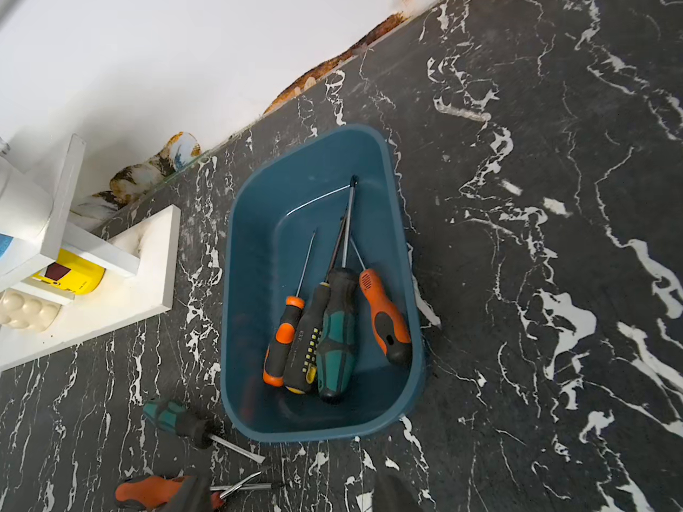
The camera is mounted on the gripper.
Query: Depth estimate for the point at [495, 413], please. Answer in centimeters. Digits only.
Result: 26
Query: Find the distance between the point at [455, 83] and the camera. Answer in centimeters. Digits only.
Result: 39
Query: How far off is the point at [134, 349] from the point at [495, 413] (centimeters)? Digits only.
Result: 43
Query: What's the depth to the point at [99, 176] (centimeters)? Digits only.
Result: 58
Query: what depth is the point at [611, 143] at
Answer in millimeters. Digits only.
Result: 305
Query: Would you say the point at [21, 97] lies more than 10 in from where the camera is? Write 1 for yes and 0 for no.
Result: 1
